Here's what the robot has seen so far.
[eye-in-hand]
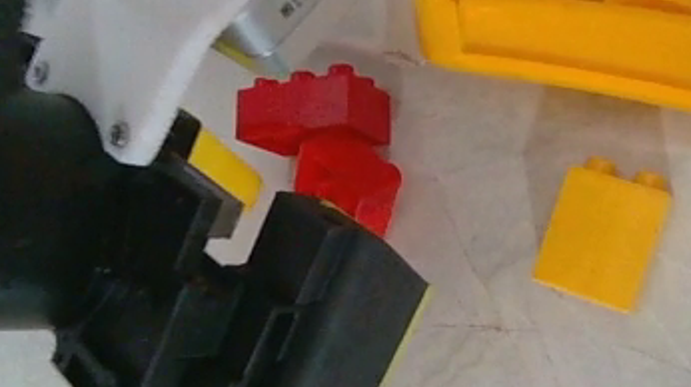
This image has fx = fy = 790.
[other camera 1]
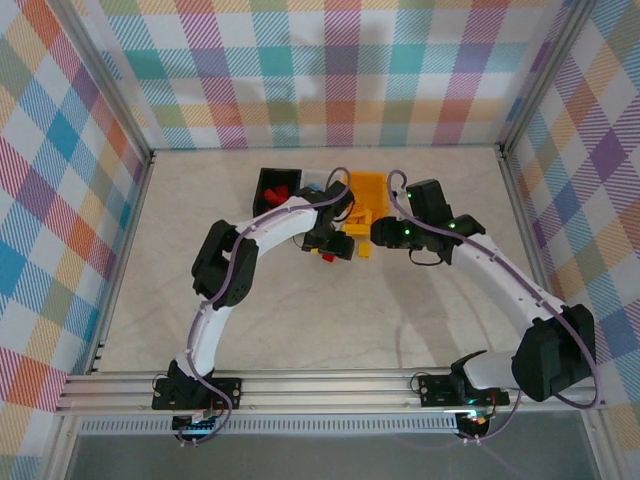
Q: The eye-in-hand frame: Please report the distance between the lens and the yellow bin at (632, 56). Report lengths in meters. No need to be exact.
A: 0.22 meters
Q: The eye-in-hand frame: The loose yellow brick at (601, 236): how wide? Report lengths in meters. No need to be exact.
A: 0.03 meters
